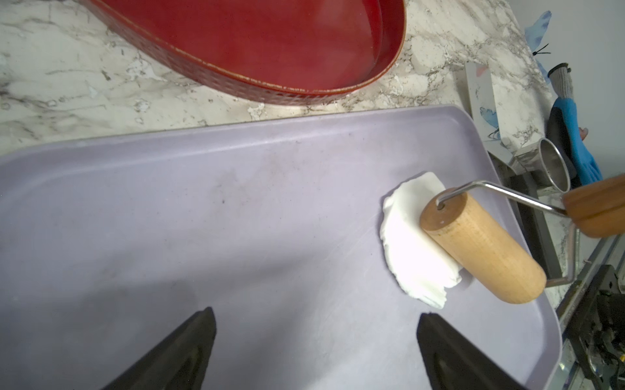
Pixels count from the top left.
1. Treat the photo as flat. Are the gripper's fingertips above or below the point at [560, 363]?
above
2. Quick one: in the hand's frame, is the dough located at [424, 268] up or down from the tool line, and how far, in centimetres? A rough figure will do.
down: 4 cm
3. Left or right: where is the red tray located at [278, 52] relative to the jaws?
left
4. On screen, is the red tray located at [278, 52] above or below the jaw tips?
above
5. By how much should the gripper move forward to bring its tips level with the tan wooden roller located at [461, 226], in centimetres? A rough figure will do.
roughly 7 cm
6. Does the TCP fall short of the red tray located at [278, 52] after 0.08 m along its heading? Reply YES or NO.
YES
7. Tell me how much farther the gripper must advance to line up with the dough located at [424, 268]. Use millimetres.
roughly 73 mm
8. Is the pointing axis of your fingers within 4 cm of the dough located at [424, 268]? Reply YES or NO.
NO
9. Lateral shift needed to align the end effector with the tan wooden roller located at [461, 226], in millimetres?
right: 102 mm
